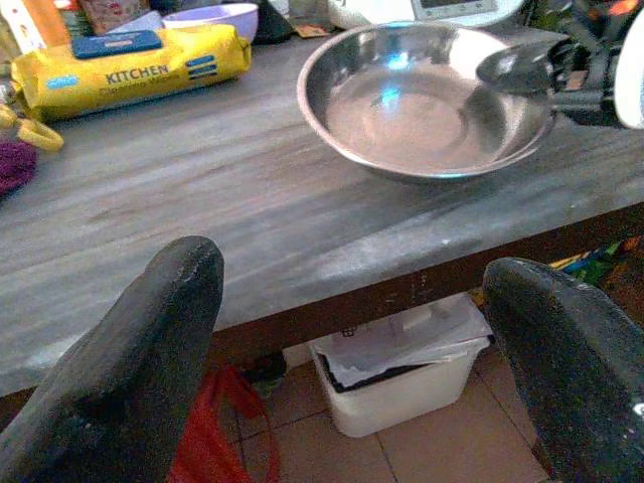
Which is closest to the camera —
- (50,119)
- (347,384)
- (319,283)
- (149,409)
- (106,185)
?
(149,409)

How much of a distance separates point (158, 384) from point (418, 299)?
0.650 ft

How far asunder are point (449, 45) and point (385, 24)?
4.9 cm

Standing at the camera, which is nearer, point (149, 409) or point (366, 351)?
point (149, 409)

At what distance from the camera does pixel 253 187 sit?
0.289 metres

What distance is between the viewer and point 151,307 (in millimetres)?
69

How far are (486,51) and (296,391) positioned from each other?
831 millimetres

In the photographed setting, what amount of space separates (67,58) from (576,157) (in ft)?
1.585

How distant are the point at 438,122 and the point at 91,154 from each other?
30.1cm

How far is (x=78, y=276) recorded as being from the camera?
0.754ft

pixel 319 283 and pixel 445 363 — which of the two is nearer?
pixel 319 283

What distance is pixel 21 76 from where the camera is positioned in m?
0.400

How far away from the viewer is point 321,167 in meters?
0.302

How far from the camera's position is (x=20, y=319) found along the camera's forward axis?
0.207m

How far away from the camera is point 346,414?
784 millimetres

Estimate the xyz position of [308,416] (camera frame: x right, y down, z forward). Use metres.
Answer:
(-0.039, 0.386, 0.894)

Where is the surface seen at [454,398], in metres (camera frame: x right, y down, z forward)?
(0.277, 0.342, 0.876)

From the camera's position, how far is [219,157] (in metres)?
0.333

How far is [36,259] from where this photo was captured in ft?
0.807

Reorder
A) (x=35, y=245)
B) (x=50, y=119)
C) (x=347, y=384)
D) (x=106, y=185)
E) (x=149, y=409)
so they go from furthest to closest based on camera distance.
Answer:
(x=347, y=384) → (x=50, y=119) → (x=106, y=185) → (x=35, y=245) → (x=149, y=409)

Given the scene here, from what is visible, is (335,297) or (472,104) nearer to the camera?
(335,297)

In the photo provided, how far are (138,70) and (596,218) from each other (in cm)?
43.9

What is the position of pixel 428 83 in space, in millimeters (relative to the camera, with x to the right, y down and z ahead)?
(75, -117, 300)
